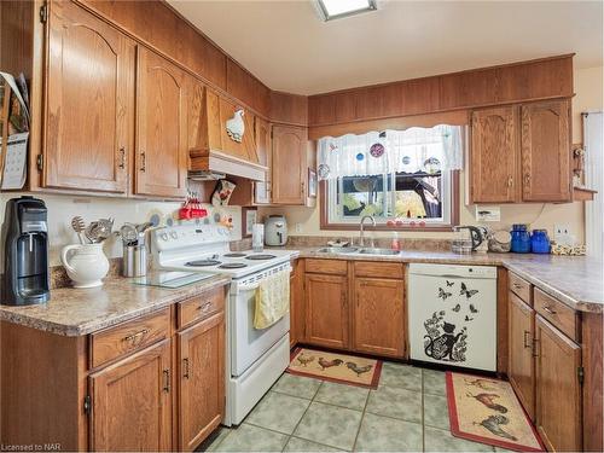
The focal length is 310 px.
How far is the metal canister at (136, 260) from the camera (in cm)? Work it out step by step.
Opposite edges: (137, 243), (137, 277)
Actual size ≈ 19.2 cm
Apparent size = 277 − 243 = 34 px
Depth = focal length × actual size / apparent size = 310 × 19.2 / 34 = 175.1 cm
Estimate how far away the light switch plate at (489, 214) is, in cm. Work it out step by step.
Opposite edges: (475, 214), (500, 213)
Actual size ≈ 23.0 cm
Apparent size = √((500 − 475)² + (214 − 213)²) = 25 px
Depth = focal length × actual size / apparent size = 310 × 23.0 / 25 = 285.2 cm
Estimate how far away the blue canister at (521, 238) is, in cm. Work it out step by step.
Opposite edges: (520, 223), (520, 253)
Actual size ≈ 25.2 cm
Apparent size = 253 − 223 = 30 px
Depth = focal length × actual size / apparent size = 310 × 25.2 / 30 = 260.4 cm
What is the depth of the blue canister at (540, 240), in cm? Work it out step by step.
Opposite edges: (540, 229), (540, 254)
Actual size ≈ 20.9 cm
Apparent size = 254 − 229 = 25 px
Depth = focal length × actual size / apparent size = 310 × 20.9 / 25 = 259.2 cm
